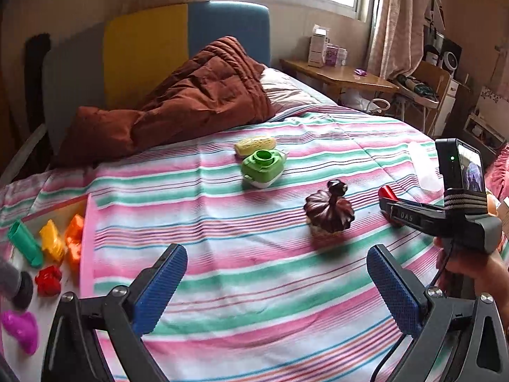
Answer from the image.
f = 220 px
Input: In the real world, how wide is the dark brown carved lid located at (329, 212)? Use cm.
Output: 5.3 cm.
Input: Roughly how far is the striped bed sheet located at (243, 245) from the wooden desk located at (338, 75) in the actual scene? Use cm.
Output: 97.8 cm.
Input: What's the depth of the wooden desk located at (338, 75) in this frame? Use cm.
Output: 93.3 cm.
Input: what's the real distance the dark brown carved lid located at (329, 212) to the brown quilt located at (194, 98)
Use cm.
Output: 34.0 cm.
